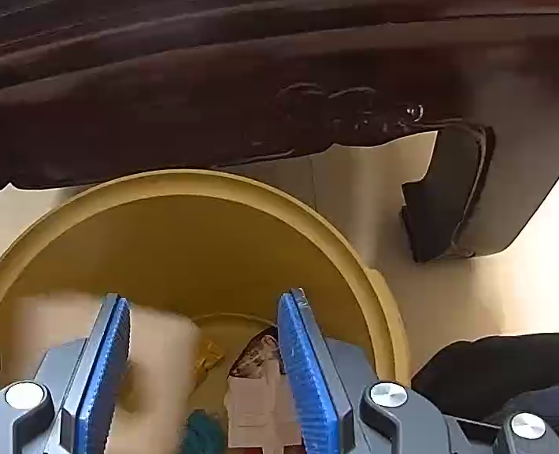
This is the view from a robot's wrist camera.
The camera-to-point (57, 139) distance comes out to 302mm.
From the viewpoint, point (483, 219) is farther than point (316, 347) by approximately 339mm.
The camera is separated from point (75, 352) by 93mm.
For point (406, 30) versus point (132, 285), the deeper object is point (132, 285).
